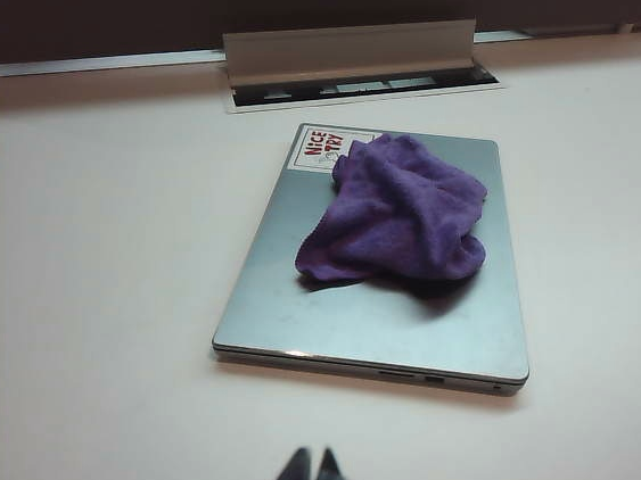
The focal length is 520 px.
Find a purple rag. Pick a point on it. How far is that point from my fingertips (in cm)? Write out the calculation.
Where the fingertips would meet: at (314, 468), depth ≈ 9.5 cm
Purple rag: at (400, 209), depth ≈ 42.2 cm
Forward = object depth - fingertip depth = 42.2 - 9.5 = 32.7 cm
Right of the fingertips ≈ 3.8 cm
Down from the fingertips ≈ -8.1 cm
Straight-line distance = sqrt(forward^2 + right^2 + down^2) = sqrt(32.7^2 + 3.8^2 + (-8.1)^2) = 33.9 cm
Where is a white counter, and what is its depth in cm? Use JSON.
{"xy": [117, 262], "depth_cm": 45.4}
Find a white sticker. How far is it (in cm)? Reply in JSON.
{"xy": [322, 147], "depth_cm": 57.5}
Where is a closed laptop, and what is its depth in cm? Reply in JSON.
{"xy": [367, 312], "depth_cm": 39.8}
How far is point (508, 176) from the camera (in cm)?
58.8
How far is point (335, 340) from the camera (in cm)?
37.7
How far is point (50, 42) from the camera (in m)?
0.70
